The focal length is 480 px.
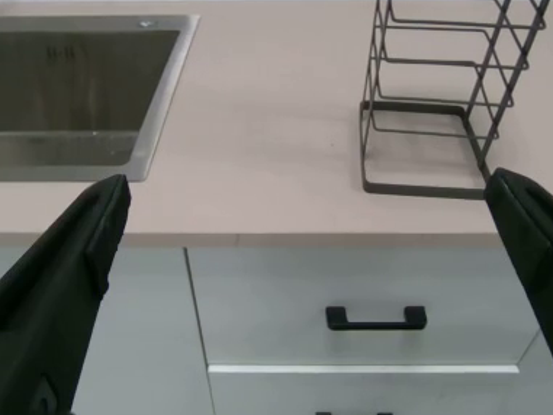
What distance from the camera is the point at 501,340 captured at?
0.531 meters

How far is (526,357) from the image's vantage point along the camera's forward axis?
55.2 centimetres

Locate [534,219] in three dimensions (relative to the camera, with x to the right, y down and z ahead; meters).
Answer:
(0.059, 0.003, 0.107)

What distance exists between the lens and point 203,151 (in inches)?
19.19

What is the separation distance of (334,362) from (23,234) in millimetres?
358

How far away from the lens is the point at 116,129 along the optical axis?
2.668ft

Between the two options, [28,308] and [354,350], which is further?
[354,350]

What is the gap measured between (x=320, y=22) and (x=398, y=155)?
1.227 feet

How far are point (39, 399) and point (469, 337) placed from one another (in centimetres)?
52.9

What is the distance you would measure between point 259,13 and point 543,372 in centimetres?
67.2

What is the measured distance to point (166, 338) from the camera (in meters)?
0.522

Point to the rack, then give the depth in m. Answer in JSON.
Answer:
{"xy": [453, 80], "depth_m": 0.624}

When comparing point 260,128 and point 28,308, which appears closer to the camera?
point 28,308

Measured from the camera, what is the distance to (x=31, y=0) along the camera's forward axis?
0.842 m

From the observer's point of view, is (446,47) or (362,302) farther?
(446,47)

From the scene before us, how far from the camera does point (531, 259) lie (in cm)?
10.5

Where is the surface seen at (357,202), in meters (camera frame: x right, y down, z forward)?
(0.074, -0.004, 0.429)

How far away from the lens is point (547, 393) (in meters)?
0.614
